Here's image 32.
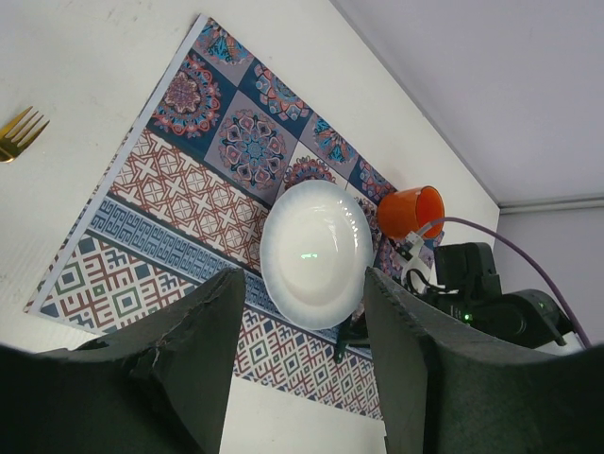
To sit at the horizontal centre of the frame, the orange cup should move left.
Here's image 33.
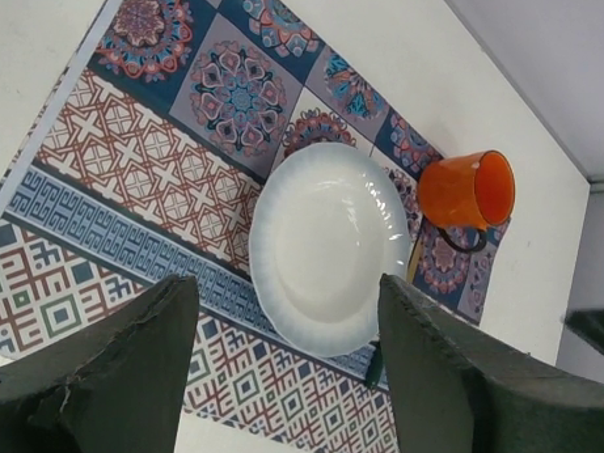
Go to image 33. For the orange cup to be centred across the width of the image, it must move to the left.
